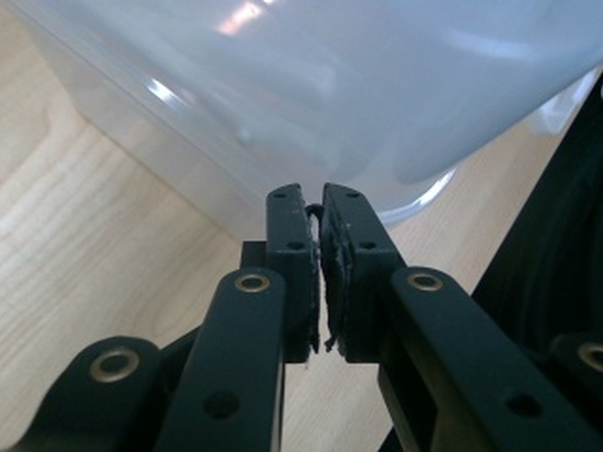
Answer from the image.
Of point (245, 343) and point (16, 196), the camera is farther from point (16, 196).
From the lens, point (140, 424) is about 2.1 in away.
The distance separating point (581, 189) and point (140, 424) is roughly 12.8 in.
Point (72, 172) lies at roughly 8.4 in from the camera.
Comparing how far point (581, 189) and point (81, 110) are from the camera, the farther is point (581, 189).
